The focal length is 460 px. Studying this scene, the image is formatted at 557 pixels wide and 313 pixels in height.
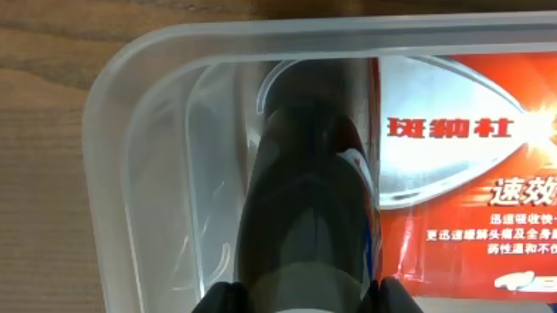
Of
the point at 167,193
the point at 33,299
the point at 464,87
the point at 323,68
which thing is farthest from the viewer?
the point at 33,299

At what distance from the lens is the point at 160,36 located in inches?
6.47

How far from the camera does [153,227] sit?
7.42 inches

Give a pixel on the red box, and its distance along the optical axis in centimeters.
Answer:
(489, 156), 13.1 centimeters

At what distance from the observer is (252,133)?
0.561ft

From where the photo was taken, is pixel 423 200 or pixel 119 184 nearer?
pixel 423 200

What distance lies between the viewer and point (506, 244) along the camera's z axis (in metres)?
0.138

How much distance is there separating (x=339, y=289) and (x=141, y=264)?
0.439 feet

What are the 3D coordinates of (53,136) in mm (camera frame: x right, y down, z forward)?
(-87, -8, 179)

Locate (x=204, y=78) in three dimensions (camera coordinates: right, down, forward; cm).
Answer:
(-2.6, -2.8, 16.7)

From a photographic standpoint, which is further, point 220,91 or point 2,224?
point 2,224

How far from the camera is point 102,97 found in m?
0.173

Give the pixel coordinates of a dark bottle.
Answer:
(305,190)

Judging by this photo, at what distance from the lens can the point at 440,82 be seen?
126 mm

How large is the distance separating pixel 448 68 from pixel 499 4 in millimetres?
51

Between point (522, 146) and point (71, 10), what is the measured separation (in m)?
0.155

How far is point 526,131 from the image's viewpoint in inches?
5.02

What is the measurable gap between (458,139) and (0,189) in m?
0.174

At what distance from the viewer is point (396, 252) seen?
0.144 meters
